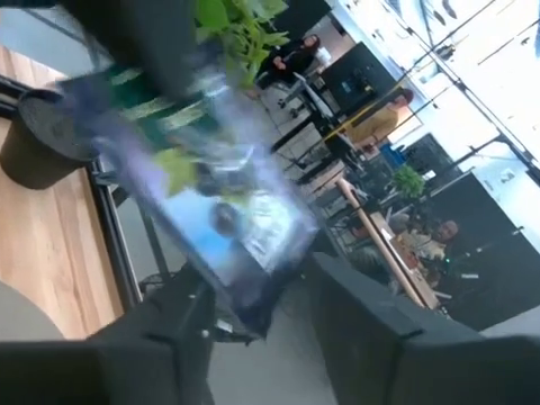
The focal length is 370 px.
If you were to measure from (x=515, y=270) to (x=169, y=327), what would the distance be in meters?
3.96

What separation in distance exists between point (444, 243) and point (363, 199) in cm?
120.0

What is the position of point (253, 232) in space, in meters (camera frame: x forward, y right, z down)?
(0.100, -0.005, 0.008)

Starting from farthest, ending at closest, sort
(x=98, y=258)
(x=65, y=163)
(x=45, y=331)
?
(x=98, y=258) → (x=65, y=163) → (x=45, y=331)

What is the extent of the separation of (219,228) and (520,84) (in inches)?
171.29

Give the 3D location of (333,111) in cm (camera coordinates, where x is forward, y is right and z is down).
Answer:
(297.0, 49.5, -72.0)

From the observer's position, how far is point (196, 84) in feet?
0.34

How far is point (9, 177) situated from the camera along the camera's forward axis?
459 mm

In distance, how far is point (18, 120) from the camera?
416 millimetres

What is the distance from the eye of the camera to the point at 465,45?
3.81 metres

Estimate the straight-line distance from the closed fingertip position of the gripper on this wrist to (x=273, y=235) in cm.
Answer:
1.1

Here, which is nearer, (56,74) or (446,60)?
(56,74)

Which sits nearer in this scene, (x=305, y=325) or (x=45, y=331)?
(x=45, y=331)

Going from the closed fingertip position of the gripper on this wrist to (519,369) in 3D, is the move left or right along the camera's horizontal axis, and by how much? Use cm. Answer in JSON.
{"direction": "right", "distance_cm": 2.8}

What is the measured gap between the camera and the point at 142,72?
9.3 centimetres

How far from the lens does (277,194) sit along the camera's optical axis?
11.0 cm

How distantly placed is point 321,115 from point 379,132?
19.88 inches

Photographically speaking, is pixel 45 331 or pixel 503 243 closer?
pixel 45 331

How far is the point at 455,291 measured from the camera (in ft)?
11.00

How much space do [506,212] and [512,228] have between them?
281 mm

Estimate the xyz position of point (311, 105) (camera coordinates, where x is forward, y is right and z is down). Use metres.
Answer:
(3.200, 0.343, -0.839)

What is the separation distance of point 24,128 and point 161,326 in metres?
0.46

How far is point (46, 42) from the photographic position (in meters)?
2.15

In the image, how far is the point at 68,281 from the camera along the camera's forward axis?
447mm

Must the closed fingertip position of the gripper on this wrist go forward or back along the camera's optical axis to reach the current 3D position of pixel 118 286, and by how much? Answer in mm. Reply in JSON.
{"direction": "forward", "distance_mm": 398}

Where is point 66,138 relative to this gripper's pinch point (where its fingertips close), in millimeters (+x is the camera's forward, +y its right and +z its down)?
(357, -274, -105)

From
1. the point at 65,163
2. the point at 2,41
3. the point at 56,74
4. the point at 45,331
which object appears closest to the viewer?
the point at 45,331
